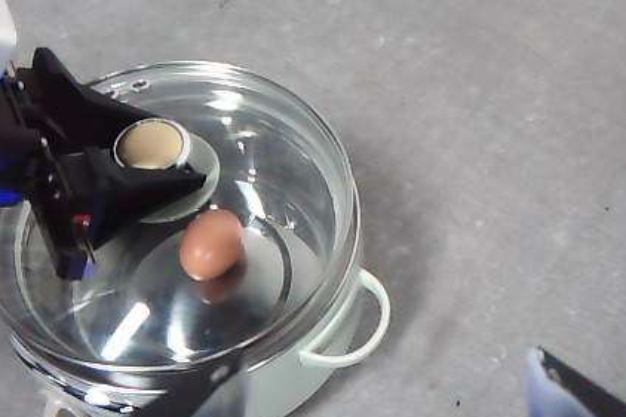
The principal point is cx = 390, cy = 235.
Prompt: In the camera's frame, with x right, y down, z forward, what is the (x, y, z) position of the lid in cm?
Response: (-8.7, -5.4, 50.7)

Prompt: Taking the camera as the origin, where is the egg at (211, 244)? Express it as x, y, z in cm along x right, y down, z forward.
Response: (-12.9, 0.6, 48.5)

